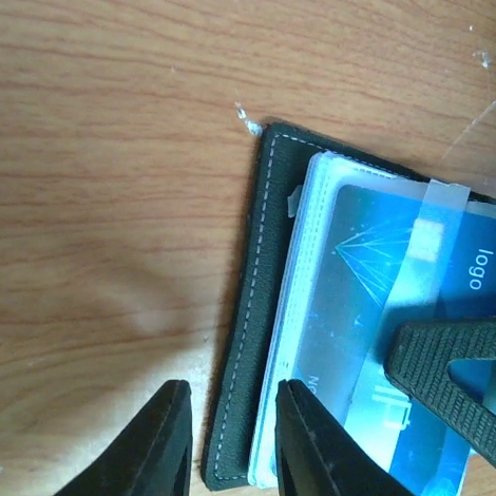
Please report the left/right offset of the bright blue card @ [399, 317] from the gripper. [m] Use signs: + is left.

-0.047

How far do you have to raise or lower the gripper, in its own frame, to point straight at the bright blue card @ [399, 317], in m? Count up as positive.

+0.006

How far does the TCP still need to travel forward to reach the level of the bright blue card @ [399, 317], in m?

0.028

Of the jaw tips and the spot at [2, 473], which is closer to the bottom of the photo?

the spot at [2, 473]

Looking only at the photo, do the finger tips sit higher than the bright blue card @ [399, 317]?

no

